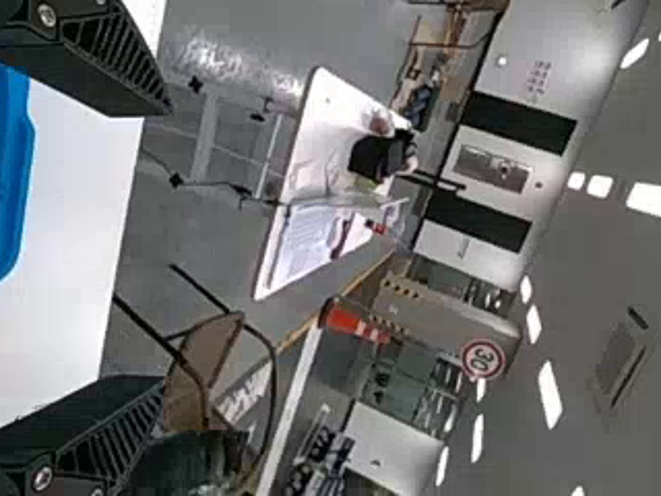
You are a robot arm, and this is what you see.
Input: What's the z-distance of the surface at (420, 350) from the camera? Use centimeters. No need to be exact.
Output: 927 cm
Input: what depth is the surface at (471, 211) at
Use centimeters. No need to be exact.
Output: 958 cm
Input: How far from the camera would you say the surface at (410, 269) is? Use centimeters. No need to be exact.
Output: 1009 cm
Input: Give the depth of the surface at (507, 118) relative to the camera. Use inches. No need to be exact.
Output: 360 in
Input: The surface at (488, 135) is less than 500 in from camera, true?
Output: yes
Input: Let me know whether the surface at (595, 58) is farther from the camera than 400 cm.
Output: yes
